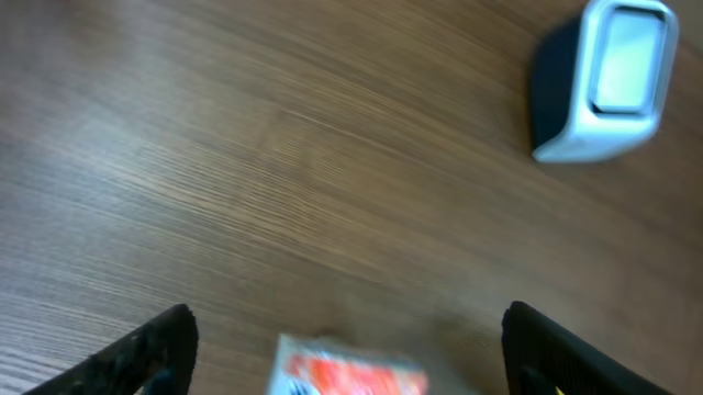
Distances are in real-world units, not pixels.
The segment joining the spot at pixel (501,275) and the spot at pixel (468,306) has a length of 43 millimeters.
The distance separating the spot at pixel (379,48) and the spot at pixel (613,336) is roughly 354 millimeters.
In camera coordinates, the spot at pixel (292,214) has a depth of 280 millimeters.
